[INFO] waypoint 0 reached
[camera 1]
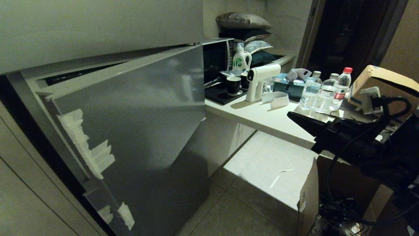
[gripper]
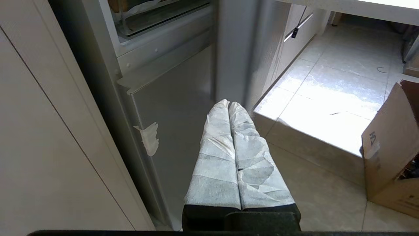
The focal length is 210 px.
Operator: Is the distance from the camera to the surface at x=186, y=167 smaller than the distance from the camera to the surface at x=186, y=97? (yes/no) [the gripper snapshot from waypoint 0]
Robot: no
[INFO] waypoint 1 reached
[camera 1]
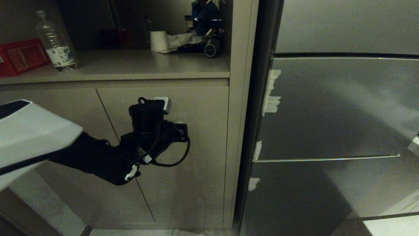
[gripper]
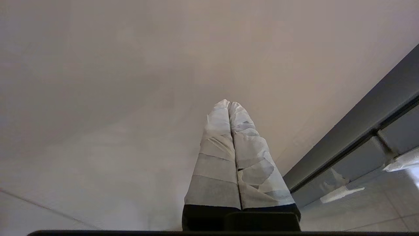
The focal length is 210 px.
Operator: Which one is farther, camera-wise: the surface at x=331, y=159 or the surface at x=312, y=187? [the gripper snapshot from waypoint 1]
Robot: the surface at x=312, y=187
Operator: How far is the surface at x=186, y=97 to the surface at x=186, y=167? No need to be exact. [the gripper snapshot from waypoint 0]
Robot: roughly 29 centimeters
